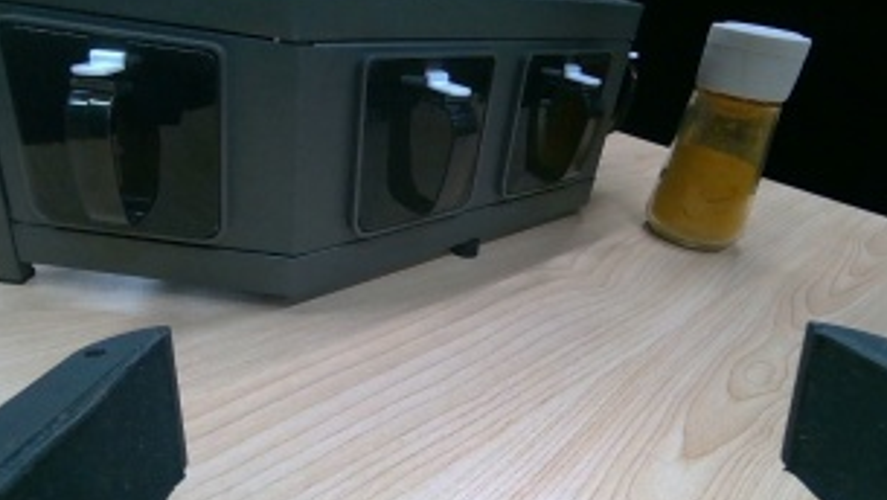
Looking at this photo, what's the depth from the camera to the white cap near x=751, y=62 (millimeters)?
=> ~370 mm.
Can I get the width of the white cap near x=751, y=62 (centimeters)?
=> ~5.3 cm.
